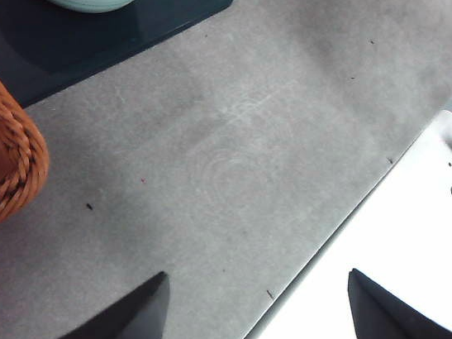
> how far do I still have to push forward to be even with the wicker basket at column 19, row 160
9.6 centimetres.
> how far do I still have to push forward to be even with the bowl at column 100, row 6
23.2 centimetres.
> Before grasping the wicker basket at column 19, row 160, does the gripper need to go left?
Yes.
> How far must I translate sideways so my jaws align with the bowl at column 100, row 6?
13.0 centimetres left.
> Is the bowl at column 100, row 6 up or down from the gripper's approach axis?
Up.
